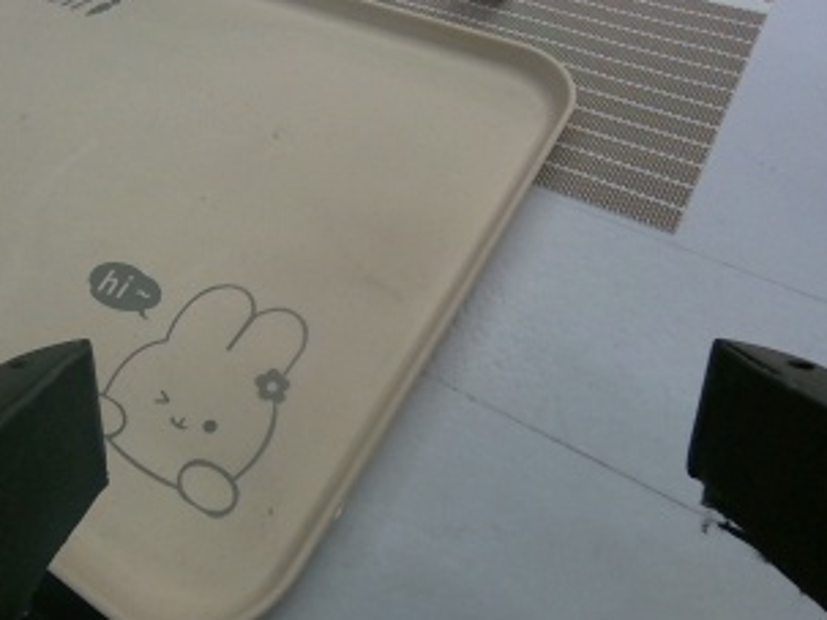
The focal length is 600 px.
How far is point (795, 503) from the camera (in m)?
0.074
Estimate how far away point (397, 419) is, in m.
0.191
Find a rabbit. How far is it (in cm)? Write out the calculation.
Pixel: (195, 394)
Opposite edges: (152, 479), (250, 296)
Size in the image = √((250 - 152)² + (479 - 296)²) = 208 px
True size ≈ 7.1 cm
Distance = focal length · true size / size in the image = 600 · 7.1 / 208 = 20.5 cm
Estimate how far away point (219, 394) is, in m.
0.198
